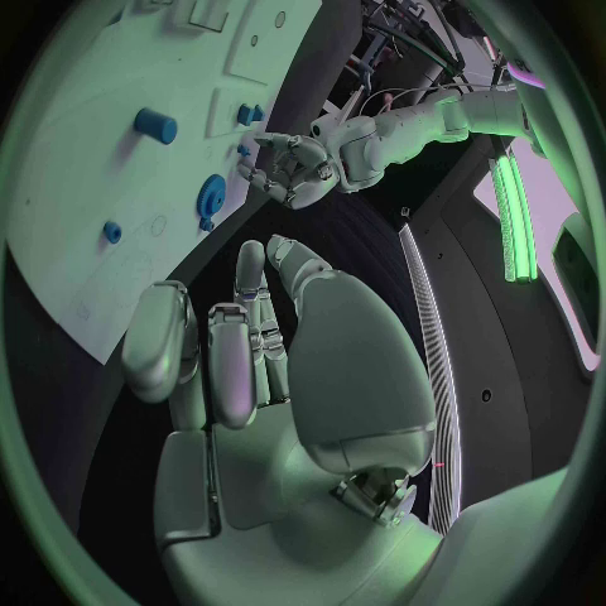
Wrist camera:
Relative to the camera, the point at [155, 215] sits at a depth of 14.8 centimetres.
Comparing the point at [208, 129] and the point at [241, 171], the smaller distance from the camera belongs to the point at [208, 129].
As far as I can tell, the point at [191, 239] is 25.3 centimetres from the camera.
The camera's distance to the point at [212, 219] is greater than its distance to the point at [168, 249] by 9.1 centimetres.
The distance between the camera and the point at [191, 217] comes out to 22.3 centimetres.
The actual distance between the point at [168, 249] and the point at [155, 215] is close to 6.3 centimetres.
